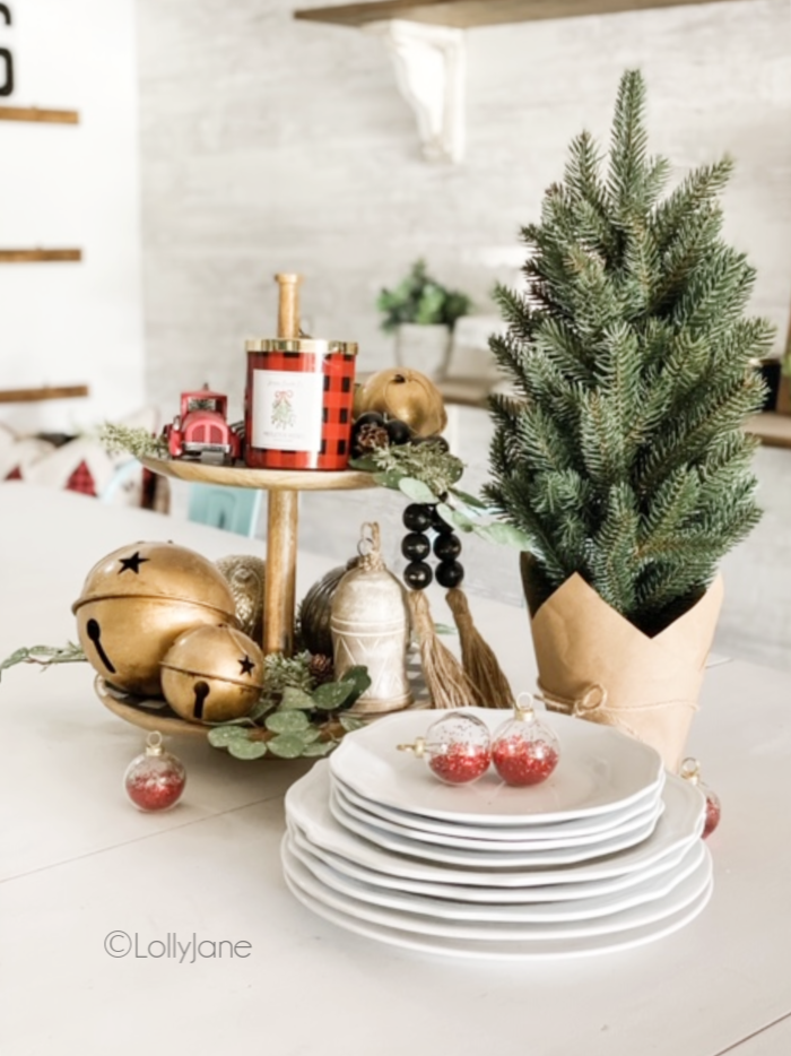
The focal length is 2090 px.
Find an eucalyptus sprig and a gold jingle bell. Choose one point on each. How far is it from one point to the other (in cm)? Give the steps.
Eucalyptus sprig: at (295, 721), depth ~ 159.4 cm
Gold jingle bell: at (146, 609), depth ~ 164.6 cm
Offset across the image ~ 14.6 cm
Depth offset = 164.6 - 159.4 = 5.2 cm
Distance = sqrt(offset across the image**2 + depth offset**2) = sqrt(14.6**2 + 5.2**2) = 15.5 cm
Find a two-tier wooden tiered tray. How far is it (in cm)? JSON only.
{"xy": [276, 526], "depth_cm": 170.2}
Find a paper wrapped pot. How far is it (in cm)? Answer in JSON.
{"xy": [622, 664], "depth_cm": 155.9}
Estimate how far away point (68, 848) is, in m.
1.525
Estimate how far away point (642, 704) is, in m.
1.569
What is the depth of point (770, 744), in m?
1.749
